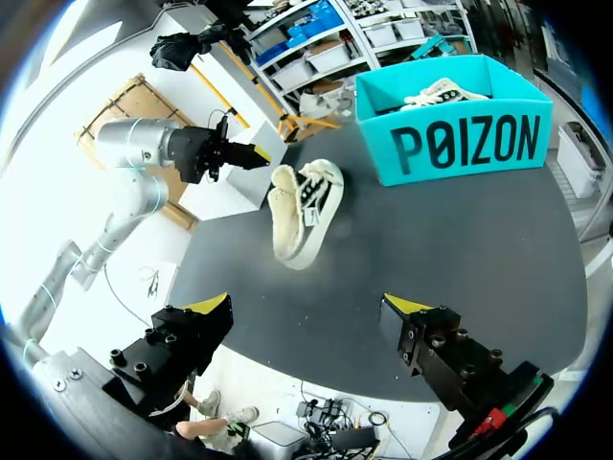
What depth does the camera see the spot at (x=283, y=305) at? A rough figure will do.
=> The depth is 37 centimeters.
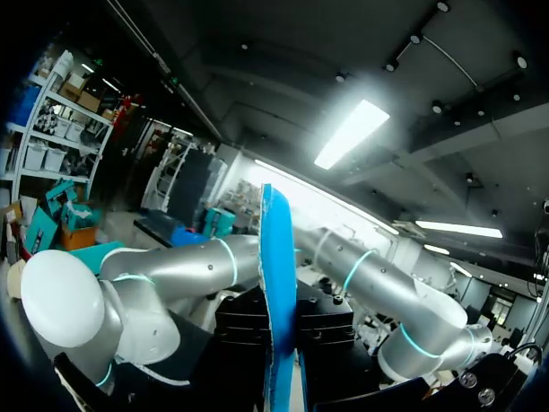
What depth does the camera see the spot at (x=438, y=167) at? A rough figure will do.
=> The depth is 232 centimeters.
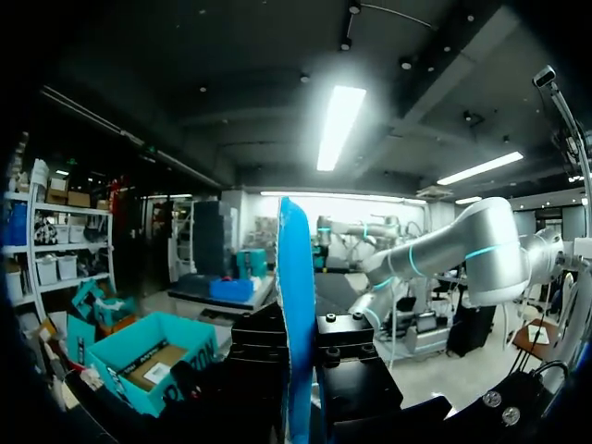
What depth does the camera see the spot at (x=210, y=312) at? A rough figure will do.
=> The depth is 165 centimeters.
